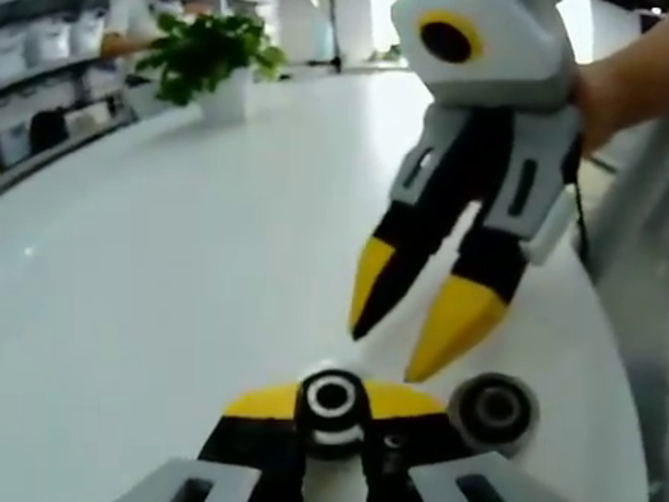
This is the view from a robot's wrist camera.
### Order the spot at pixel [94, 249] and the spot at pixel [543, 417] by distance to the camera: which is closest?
In the comparison between the spot at pixel [94, 249] and the spot at pixel [543, 417], the closer to the camera is the spot at pixel [543, 417].

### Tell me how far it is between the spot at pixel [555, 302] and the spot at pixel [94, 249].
The spot at pixel [94, 249] lies at a distance from the spot at pixel [555, 302] of about 39.9 centimetres.

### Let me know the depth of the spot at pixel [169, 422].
The distance from the camera to the spot at pixel [169, 422] is 12.7 centimetres.

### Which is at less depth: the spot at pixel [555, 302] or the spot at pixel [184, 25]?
In this photo, of the spot at pixel [555, 302] and the spot at pixel [184, 25], the one closer to the camera is the spot at pixel [555, 302].

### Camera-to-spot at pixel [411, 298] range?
The distance between the camera and the spot at pixel [411, 298] comes out to 19.4 centimetres.

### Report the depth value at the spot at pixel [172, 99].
The depth of the spot at pixel [172, 99] is 61.4 centimetres.

